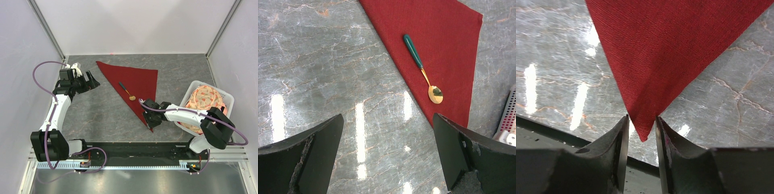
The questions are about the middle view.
What is the depth value of the spoon at <422, 68>? -> 375 millimeters
How far does the napkin at <439, 40> sit to either side of the jaws? -> 131 millimeters right
In this wrist-cam shot, is the spoon at <422, 68> on the left or the right side of the fingers? -> right
What distance along the pointing axis separates the jaws from the napkin at <439, 40>? -> 289 millimeters
